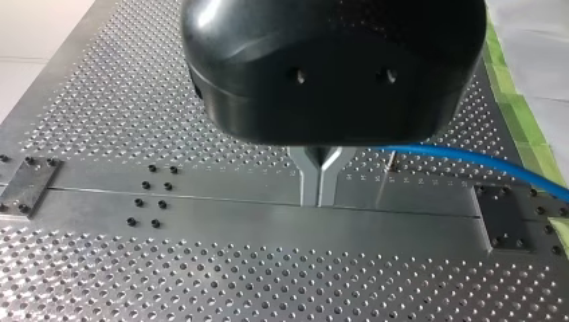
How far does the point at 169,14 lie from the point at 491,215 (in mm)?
715

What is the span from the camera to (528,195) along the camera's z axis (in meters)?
0.56

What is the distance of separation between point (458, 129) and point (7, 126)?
69.5cm

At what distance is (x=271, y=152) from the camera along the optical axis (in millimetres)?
601

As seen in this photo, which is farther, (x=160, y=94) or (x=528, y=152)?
(x=160, y=94)

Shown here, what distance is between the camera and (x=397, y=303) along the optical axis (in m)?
0.46

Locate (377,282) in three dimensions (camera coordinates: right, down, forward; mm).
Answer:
(102, 125, 471)

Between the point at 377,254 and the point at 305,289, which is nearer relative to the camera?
the point at 305,289

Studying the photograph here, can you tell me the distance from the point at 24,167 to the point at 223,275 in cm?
32.8

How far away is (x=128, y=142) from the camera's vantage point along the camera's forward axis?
0.61 metres

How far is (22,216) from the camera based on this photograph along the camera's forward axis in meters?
0.51

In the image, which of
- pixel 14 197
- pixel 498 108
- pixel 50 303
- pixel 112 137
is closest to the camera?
pixel 50 303

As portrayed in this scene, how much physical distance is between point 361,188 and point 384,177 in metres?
0.04

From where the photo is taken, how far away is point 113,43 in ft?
2.54

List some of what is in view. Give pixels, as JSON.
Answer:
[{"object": "thin blue cable", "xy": [471, 160]}]

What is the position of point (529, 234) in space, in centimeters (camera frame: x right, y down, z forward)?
(30.4, 7.6, 51.8)

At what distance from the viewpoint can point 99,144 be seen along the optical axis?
1.978ft

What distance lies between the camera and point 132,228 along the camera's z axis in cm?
51.0
